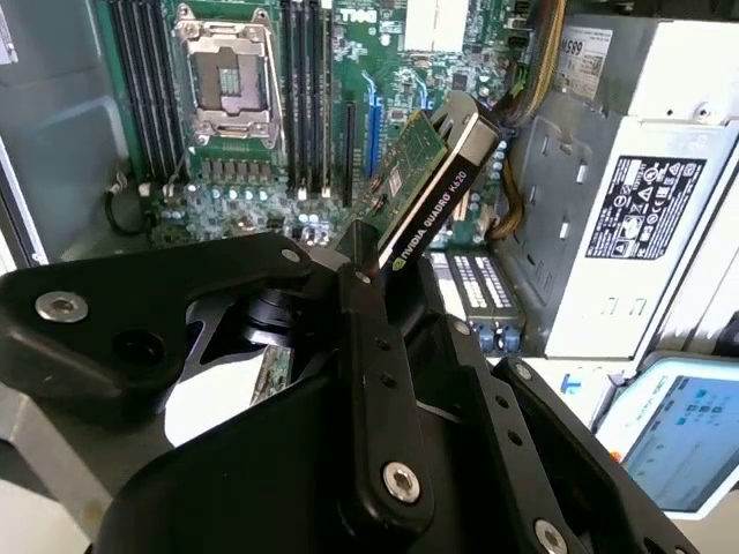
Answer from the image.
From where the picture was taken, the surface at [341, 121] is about 37.7 cm away.
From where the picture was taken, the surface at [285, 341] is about 10.8 cm away.
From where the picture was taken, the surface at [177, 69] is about 35.3 cm away.
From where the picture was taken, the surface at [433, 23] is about 33.6 cm away.
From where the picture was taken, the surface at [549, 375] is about 33.5 cm away.
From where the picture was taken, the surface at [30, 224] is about 25.8 cm away.
